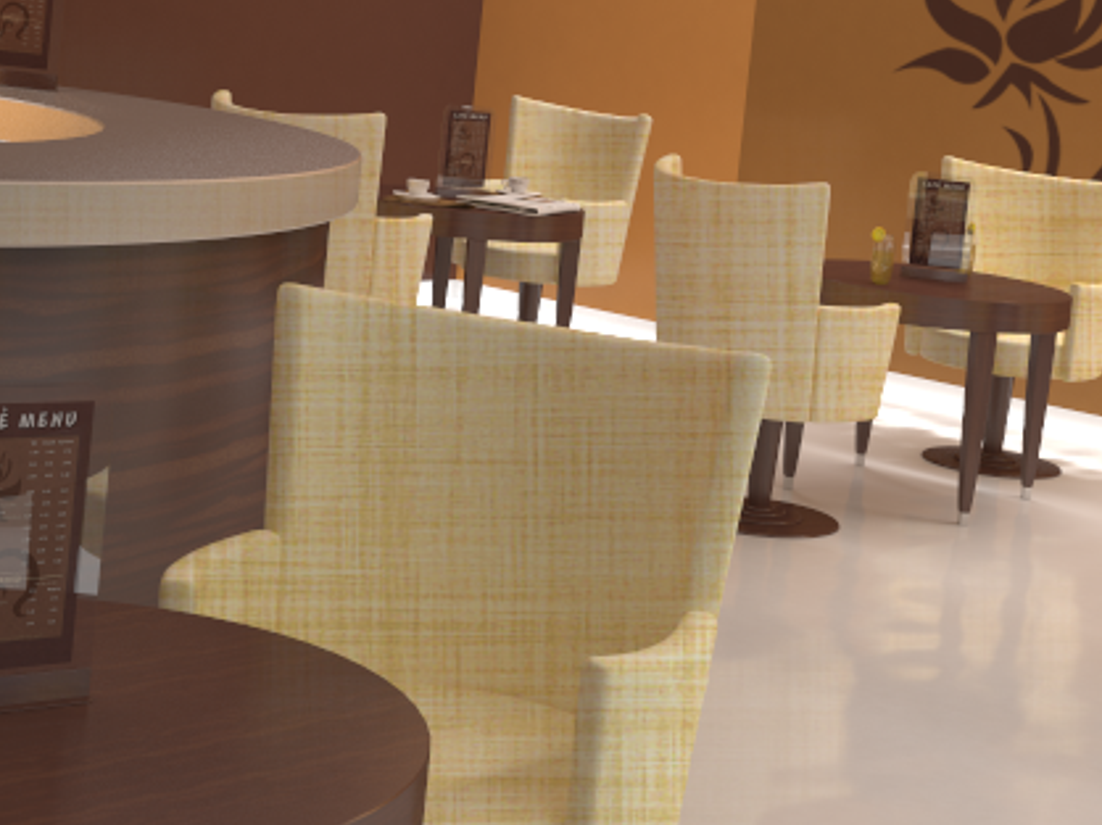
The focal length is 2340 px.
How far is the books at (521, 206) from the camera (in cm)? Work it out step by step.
Opposite edges: (442, 199), (582, 206)
Physical size ≈ 49.4 cm
Size in the image = √((582 - 442)² + (206 - 199)²) = 140 px
Distance = focal length × physical size / size in the image = 2340 × 49.4 / 140 = 825.7 cm
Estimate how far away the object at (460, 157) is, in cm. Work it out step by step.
Opposite edges: (463, 105), (452, 198)
Physical size ≈ 33.8 cm
Size in the image = √((463 - 452)² + (198 - 105)²) = 94 px
Distance = focal length × physical size / size in the image = 2340 × 33.8 / 94 = 841.4 cm
